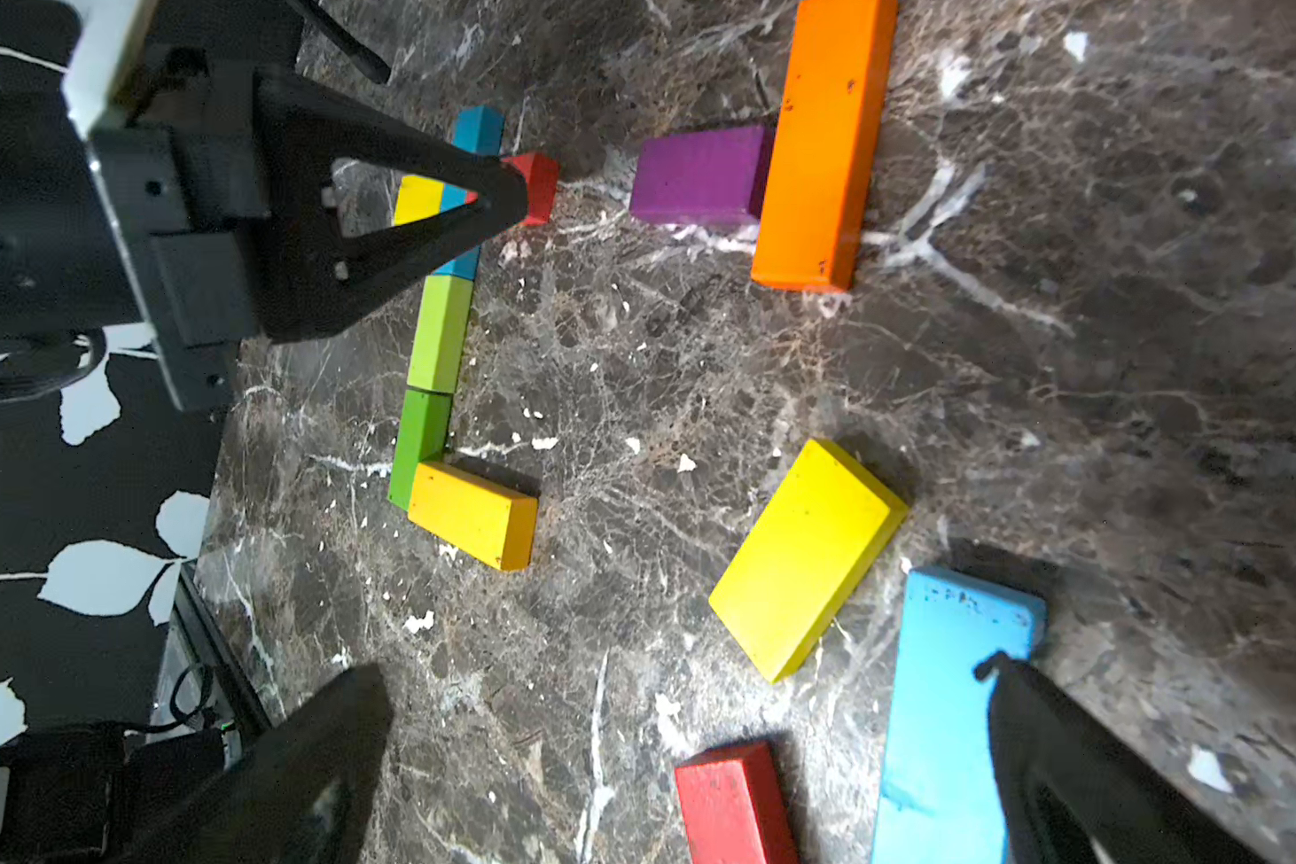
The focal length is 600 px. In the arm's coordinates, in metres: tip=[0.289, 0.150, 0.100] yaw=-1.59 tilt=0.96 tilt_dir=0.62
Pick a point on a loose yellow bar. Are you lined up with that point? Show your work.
Loose yellow bar: at (809, 554)
Spot straight below the gripper: (897, 622)
Gap right in the picture ≈ -0.018 m
Gap up in the picture ≈ 0.017 m
Picture right, in the arm's axes = (cos(yaw), sin(yaw)) = (cos(-1.59), sin(-1.59)) = (-0.019, -1.000)
Picture up, in the arm's axes = (-sin(yaw), cos(yaw)) = (1.000, -0.019)
Move = gap right · picture right + gap up · picture up = -0.018 · (-0.019, -1.000) + 0.017 · (1.000, -0.019) = (0.017, 0.018) m
Target = tip + move = (0.289, 0.150) + (0.017, 0.018) = (0.306, 0.168) m
Length of the move = √(0.017² + 0.018²) = 0.025 m
Lined up (within 0.02 m)? 0.025 ≥ 0.02, so no
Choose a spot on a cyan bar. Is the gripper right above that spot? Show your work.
Cyan bar: at (947, 718)
Spot straight below the gripper: (897, 622)
Gap right in the picture ≈ 0.015 m
Gap up in the picture ≈ -0.016 m
Picture right, in the arm's axes = (cos(yaw), sin(yaw)) = (cos(-1.59), sin(-1.59)) = (-0.019, -1.000)
Picture up, in the arm's axes = (-sin(yaw), cos(yaw)) = (1.000, -0.019)
Move = gap right · picture right + gap up · picture up = 0.015 · (-0.019, -1.000) + (-0.016) · (1.000, -0.019) = (-0.016, -0.015) m
Target = tip + move = (0.289, 0.150) + (-0.016, -0.015) = (0.273, 0.135) m
Length of the move = √((-0.016)² + (-0.015)²) = 0.022 m
Lined up (within 0.02 m)? 0.022 ≥ 0.02, so no
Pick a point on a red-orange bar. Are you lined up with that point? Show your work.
Red-orange bar: at (729, 806)
Spot straight below the gripper: (897, 622)
Gap right in the picture ≈ -0.049 m
Gap up in the picture ≈ -0.050 m
Picture right, in the arm's axes = (cos(yaw), sin(yaw)) = (cos(-1.59), sin(-1.59)) = (-0.019, -1.000)
Picture up, in the arm's axes = (-sin(yaw), cos(yaw)) = (1.000, -0.019)
Move = gap right · picture right + gap up · picture up = -0.049 · (-0.019, -1.000) + (-0.050) · (1.000, -0.019) = (-0.049, 0.050) m
Target = tip + move = (0.289, 0.150) + (-0.049, 0.050) = (0.240, 0.200) m
Length of the move = √((-0.049)² + 0.050²) = 0.070 m
Lined up (within 0.02 m)? 0.070 ≥ 0.02, so no
